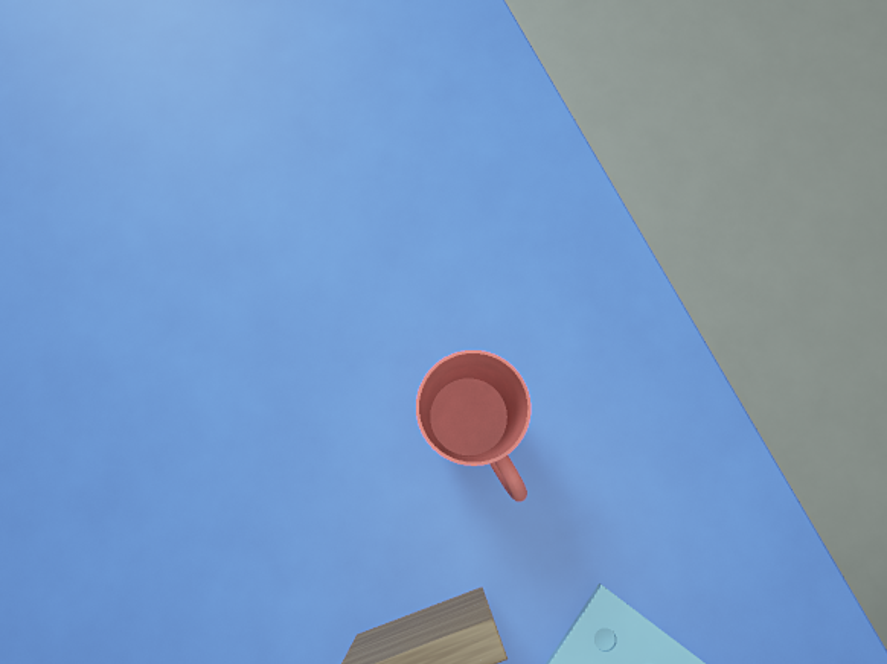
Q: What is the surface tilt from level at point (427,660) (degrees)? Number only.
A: 0
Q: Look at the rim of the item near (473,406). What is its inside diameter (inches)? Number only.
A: 2.6
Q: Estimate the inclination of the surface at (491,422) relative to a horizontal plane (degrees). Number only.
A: 0
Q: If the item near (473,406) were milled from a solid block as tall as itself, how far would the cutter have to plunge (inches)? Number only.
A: 3.3
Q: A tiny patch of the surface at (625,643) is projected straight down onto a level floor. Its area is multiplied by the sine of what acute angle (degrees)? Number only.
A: 90
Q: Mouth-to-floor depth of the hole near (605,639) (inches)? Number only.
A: 0.2
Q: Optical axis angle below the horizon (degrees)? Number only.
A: 80
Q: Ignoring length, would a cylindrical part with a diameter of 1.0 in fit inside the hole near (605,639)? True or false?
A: false
